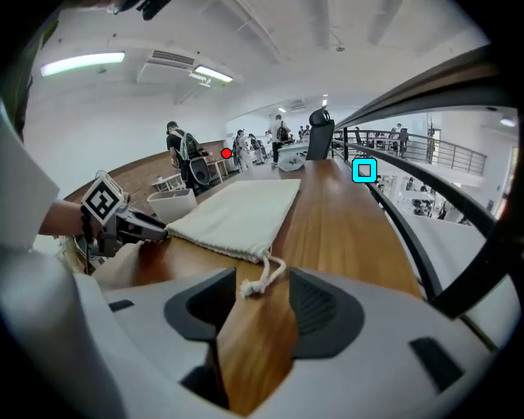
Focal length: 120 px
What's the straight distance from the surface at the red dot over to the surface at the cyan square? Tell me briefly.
Approximately 459.4 centimetres.
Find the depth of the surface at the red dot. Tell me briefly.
Somewhere near 434.8 centimetres.
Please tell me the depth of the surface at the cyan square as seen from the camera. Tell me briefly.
Maybe 273.1 centimetres.
